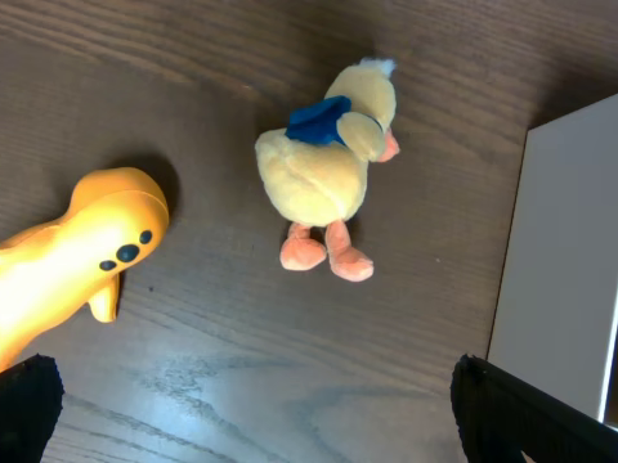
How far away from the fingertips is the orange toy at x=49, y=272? 19.0 centimeters
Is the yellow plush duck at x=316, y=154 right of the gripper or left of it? right
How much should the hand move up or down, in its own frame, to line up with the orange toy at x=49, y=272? 5.6 centimeters down
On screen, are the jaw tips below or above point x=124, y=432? above
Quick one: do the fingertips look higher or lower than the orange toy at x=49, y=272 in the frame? lower
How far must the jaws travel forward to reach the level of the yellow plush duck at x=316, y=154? 17.7 centimeters
